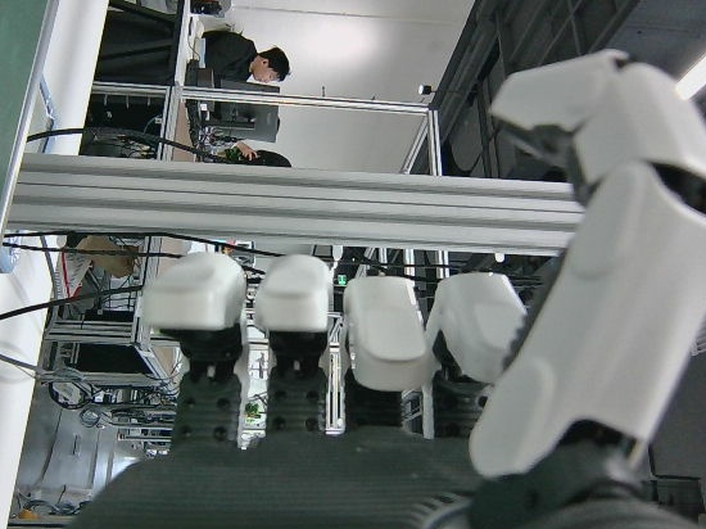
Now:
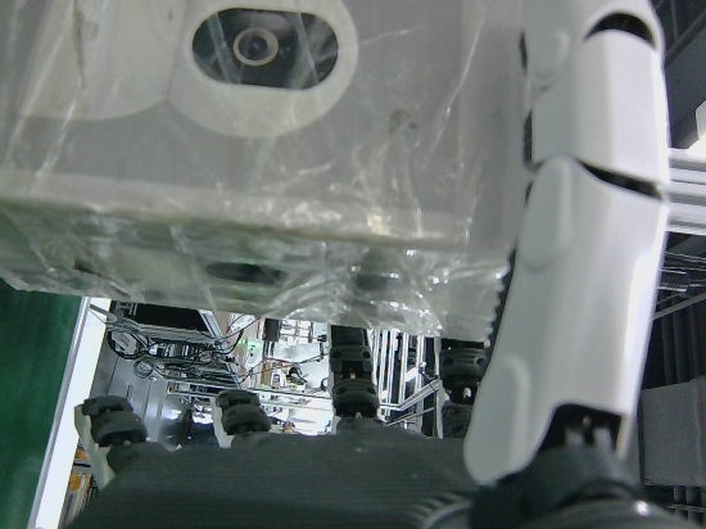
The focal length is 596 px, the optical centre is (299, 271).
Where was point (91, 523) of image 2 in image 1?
on the gripper
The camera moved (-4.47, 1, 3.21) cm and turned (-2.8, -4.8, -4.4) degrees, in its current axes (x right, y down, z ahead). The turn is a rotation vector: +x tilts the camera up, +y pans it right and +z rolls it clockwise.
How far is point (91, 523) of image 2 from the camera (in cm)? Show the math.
Match in image 1: it moves with the camera, so can't triangulate
Depth ≈ 10.9 cm
